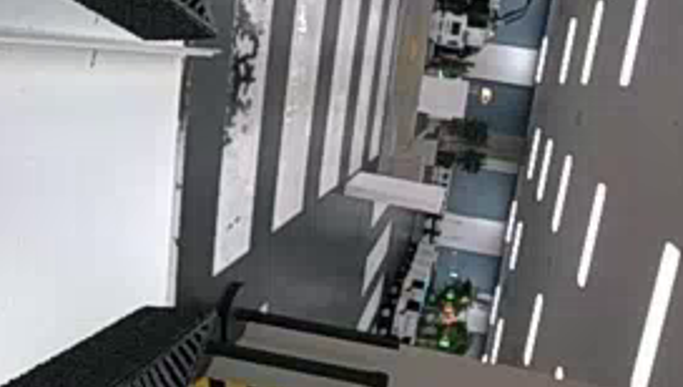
[request] How far does the spot at pixel [598, 16] lie from the point of view of this shot? Roughly is fine. Reply in plain English.
[reply] I'd estimate 7.7 meters.
[request] depth from camera for the spot at pixel [460, 312]
Roughly is fine. Reply in plain English.
[reply] 10.8 meters.
[request] Depth estimate for the spot at pixel [335, 172], please. Roughly is fine. Reply in plain English.
[reply] Around 4.6 meters.
[request] How far apart, point to point, are the spot at pixel [460, 312] and the spot at pixel [606, 164]? Roughly is fine. Reply in plain English.
[reply] I get 5.6 meters.
[request] From where this photo was taken, how far away is the spot at pixel [606, 164]? Roughly is fine. Reply in plain English.
[reply] Depth: 6.0 meters.
[request] The spot at pixel [666, 172] or the spot at pixel [202, 126]: which one is farther away from the camera? Reply in plain English.
[reply] It's the spot at pixel [666, 172].
